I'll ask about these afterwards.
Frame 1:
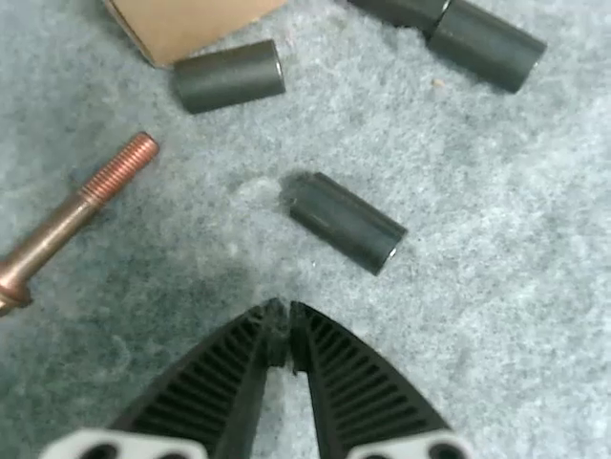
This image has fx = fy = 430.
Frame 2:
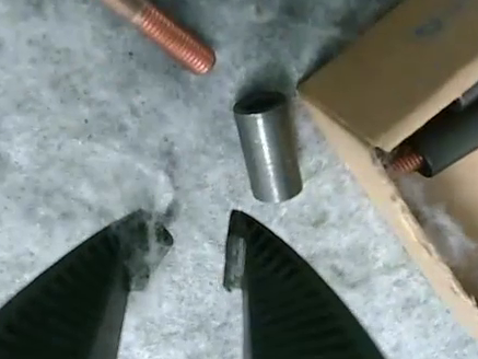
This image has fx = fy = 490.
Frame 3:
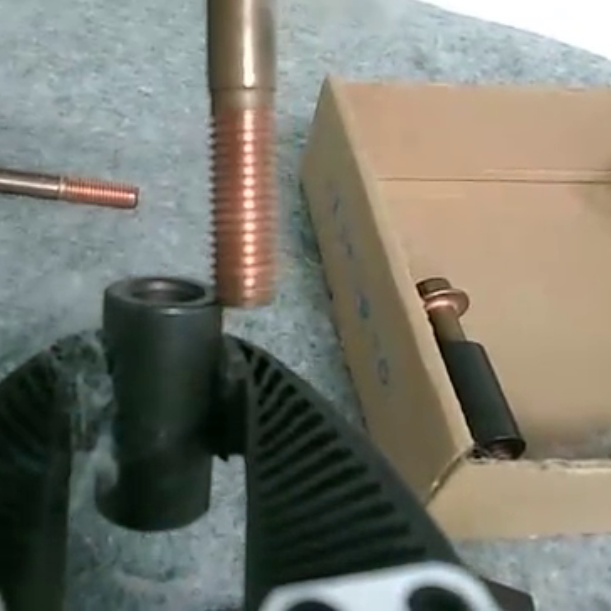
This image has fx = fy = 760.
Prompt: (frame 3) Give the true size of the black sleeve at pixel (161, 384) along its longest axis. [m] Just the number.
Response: 0.038

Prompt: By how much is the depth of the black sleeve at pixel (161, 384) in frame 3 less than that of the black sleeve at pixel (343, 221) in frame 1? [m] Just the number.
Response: 0.021

